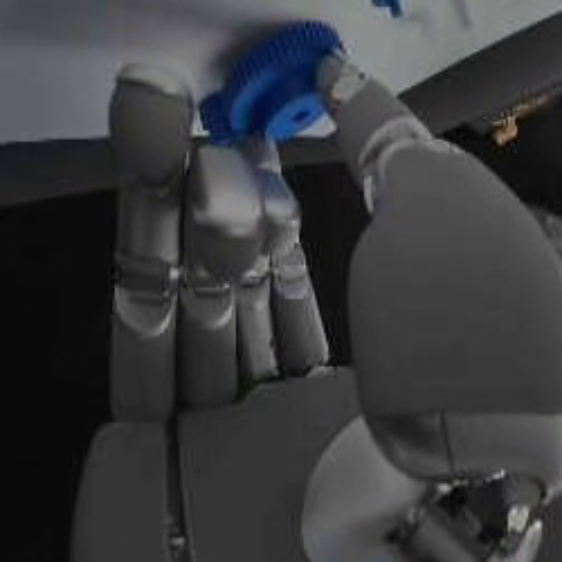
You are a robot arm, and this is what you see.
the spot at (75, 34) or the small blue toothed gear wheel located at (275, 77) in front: spot at (75, 34)
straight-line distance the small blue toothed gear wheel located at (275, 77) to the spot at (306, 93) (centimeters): 1.4
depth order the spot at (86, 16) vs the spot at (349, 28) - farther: spot at (349, 28)
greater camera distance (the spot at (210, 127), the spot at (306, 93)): spot at (210, 127)
